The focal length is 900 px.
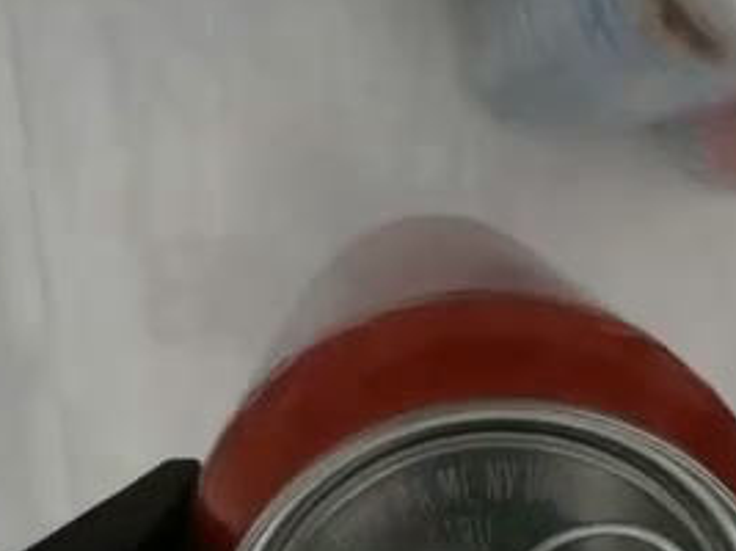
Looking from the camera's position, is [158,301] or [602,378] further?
[158,301]

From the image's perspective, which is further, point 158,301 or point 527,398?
point 158,301

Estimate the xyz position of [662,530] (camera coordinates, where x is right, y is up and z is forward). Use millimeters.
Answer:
(26, -23, 77)

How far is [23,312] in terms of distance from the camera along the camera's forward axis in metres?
0.251

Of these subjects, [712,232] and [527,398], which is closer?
[527,398]

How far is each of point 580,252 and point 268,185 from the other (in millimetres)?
93

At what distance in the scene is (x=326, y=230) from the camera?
0.256 m

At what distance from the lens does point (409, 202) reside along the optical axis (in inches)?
10.16

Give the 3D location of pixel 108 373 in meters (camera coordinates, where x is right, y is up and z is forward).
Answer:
(-0.074, -0.028, 0.254)

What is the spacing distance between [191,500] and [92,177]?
6.96 inches

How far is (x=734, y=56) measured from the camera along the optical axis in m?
0.136

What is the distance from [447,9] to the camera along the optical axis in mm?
254

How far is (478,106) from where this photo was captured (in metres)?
0.257

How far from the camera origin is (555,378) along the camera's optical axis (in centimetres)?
8.4

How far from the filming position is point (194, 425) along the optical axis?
0.258m

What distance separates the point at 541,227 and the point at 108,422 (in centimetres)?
13.8

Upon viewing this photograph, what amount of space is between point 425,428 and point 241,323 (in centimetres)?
18.2

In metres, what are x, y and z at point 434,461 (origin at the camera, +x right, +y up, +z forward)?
(0.006, -0.017, 0.079)

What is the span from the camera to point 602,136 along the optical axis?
262mm

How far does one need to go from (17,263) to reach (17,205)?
0.053 ft

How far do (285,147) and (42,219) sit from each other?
7.0 cm
